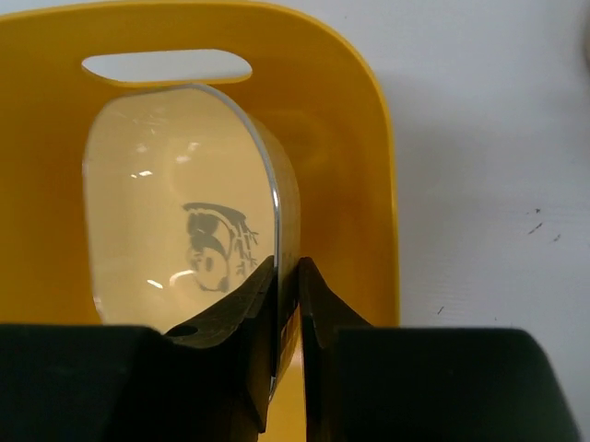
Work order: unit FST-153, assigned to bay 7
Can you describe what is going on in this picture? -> A dark two-fingered gripper is at the rim of a pale dish with rounded corners and a dark printed design. The dish is tilted up inside a yellow-orange bin. The bin sits on a whitish surface with a few dark marks.
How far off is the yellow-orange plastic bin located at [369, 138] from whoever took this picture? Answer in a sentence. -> The yellow-orange plastic bin located at [369, 138] appears at a camera distance of 149 mm.
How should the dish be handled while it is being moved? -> Grip it firmly by the rim and lift it slowly so it doesn't swing or slip.
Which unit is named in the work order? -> FST-153
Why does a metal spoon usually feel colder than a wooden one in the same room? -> Metal conducts heat away from your hand faster than wood does.
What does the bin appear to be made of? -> It looks like it is made of smooth plastic.
